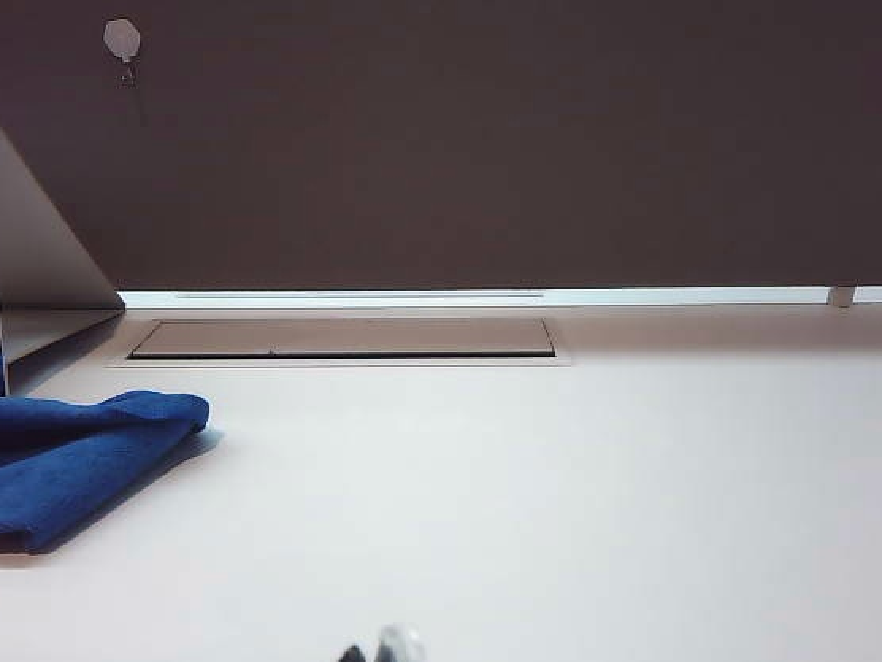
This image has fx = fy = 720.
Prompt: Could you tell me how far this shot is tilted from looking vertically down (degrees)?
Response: 69 degrees

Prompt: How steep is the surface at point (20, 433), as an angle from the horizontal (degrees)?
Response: 74 degrees

